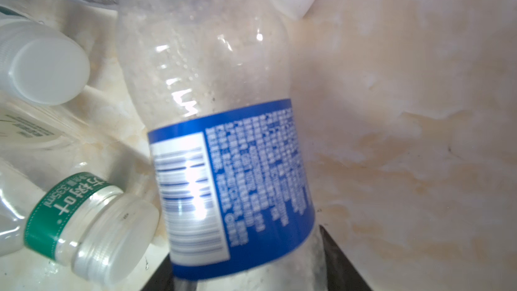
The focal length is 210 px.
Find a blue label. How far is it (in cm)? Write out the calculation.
Location: (237, 205)
Edges: (216, 114), (249, 268)
Size in the image = sqrt((249 - 216)^2 + (268 - 114)^2) = 157 px
True size: about 4.1 cm
Distance from the camera = focal length * true size / size in the image = 210 * 4.1 / 157 = 5.5 cm
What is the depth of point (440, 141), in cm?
10.1
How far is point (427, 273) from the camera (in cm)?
10.2
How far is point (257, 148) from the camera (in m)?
0.060
